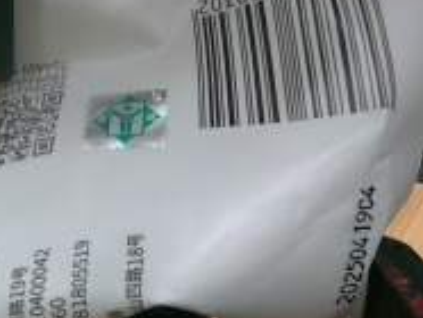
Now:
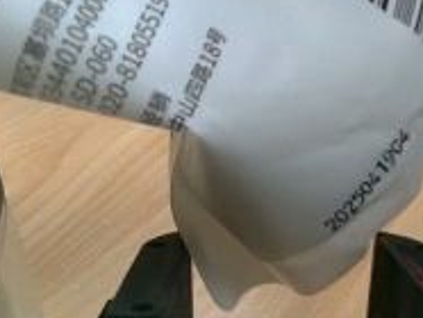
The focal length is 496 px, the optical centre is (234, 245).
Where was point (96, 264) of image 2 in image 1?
out of view
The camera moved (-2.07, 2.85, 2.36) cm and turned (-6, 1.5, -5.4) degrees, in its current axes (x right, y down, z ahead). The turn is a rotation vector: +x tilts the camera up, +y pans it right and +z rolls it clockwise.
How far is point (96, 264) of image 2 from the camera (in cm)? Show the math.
Match in image 1: out of view, so can't triangulate
Depth by eye ≈ 19.7 cm
